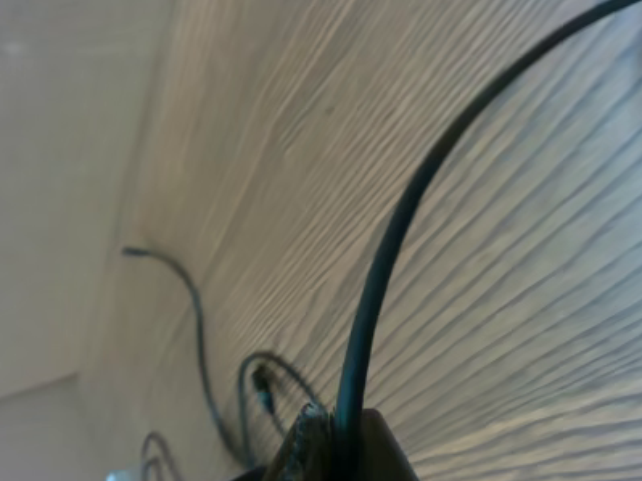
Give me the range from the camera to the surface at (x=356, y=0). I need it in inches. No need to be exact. Somewhere near 10 in.
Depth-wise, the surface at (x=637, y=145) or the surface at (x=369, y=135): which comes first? The surface at (x=637, y=145) is closer.
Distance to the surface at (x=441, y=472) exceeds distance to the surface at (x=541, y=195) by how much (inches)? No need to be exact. The gap is 3 in.
